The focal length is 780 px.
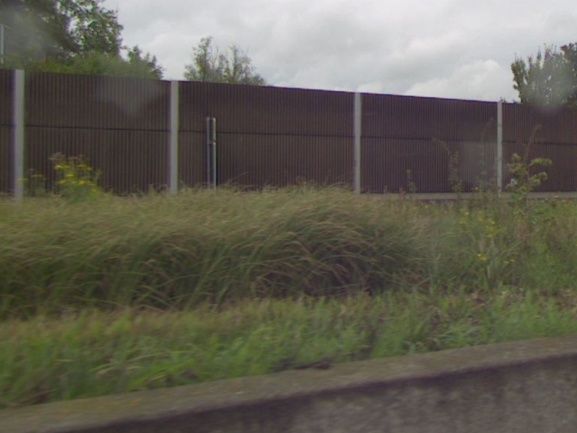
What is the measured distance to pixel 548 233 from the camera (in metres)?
4.95

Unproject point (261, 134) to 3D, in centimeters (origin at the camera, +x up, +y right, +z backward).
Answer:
(242, -77, -2396)

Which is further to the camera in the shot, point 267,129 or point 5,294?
point 267,129

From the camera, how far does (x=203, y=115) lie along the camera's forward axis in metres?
23.1

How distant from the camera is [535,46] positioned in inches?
1456

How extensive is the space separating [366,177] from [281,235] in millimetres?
22055

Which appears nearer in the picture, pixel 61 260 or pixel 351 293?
pixel 61 260

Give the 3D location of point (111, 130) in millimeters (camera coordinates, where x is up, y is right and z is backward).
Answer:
(2310, -4764, -22285)

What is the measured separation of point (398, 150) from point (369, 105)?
1792mm

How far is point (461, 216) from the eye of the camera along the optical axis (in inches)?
204

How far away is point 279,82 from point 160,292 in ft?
68.6

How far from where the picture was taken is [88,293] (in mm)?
3492

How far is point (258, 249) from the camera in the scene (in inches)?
149

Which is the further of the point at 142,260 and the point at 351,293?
the point at 351,293

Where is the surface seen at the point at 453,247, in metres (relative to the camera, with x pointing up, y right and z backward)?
(-0.17, 0.93, -4.29)

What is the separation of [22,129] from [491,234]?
1868 cm

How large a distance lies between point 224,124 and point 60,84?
4.62 m

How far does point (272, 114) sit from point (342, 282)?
2042 centimetres

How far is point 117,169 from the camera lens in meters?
22.4

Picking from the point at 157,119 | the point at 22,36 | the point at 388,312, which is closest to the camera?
the point at 388,312

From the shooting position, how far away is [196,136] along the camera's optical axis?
2310cm

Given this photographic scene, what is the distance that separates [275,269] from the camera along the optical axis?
3.76 meters

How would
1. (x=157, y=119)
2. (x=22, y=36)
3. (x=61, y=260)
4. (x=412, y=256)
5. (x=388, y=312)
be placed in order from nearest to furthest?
(x=388, y=312)
(x=61, y=260)
(x=412, y=256)
(x=157, y=119)
(x=22, y=36)
